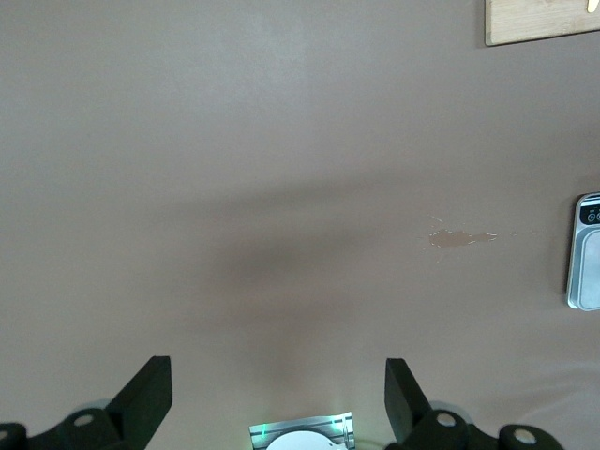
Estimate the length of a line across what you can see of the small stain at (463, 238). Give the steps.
Actual size ≈ 11.1 cm
Opposite edges: (429, 238), (495, 238)
Size in the image = 495 - 429 = 66 px
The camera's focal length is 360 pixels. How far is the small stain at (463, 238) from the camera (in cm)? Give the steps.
Depth = focal length × actual size / size in the image = 360 × 11.1 / 66 = 60.5 cm
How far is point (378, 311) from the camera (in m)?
0.620
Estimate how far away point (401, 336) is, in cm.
63.8
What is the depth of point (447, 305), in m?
0.625
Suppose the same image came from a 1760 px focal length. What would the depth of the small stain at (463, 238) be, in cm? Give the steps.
Depth = focal length × actual size / size in the image = 1760 × 11.1 / 66 = 296.0 cm
